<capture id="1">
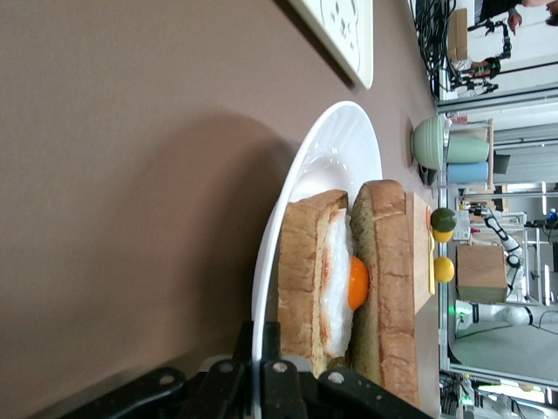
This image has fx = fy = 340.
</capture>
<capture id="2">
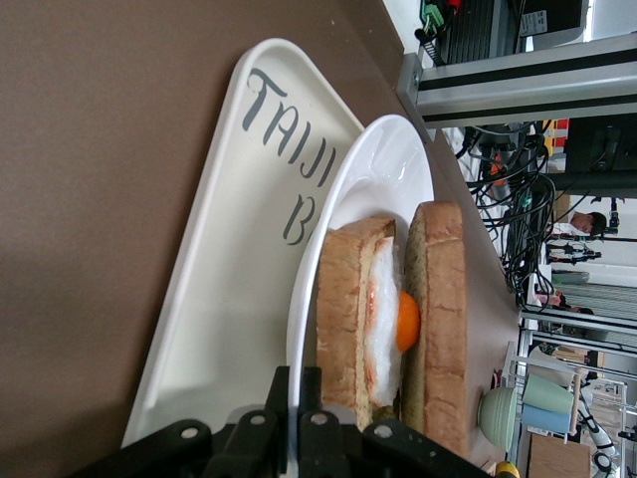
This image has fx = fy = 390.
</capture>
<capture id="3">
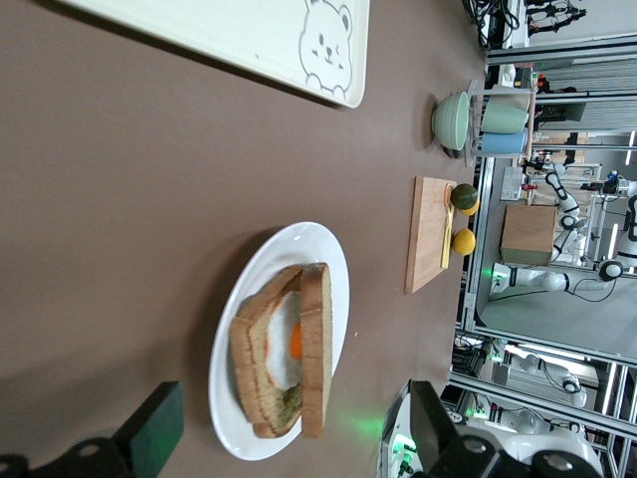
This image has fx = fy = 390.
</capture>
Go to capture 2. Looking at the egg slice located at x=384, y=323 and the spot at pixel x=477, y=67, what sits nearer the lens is the egg slice located at x=384, y=323.
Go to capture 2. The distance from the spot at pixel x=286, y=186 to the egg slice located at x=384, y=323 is 83 millimeters.
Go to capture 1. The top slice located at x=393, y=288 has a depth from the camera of 186 millimeters.
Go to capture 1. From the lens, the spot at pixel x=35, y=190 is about 100 millimeters away.
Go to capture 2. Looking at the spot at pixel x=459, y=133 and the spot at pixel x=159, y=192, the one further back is the spot at pixel x=459, y=133.
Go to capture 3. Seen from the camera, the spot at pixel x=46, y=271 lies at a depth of 202 millimeters.
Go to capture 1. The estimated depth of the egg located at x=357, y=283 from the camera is 199 millimeters.
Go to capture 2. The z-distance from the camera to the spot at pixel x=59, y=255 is 114 millimeters.
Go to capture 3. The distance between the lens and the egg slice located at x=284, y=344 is 341 millimeters.
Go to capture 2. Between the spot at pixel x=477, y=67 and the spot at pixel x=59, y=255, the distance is 323 millimeters.
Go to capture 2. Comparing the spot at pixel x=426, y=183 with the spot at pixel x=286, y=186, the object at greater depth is the spot at pixel x=426, y=183.
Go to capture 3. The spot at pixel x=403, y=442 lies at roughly 889 millimeters from the camera.
